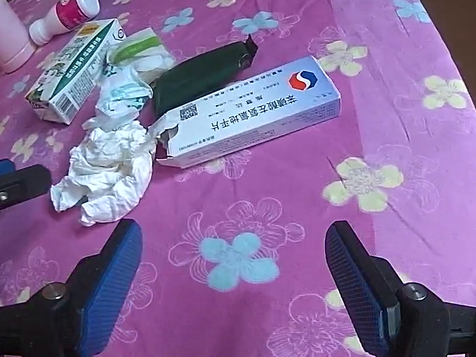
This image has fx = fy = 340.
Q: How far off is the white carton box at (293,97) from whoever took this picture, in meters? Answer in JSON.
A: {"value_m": 0.204}
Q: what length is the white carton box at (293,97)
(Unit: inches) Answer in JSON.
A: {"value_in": 4.4}
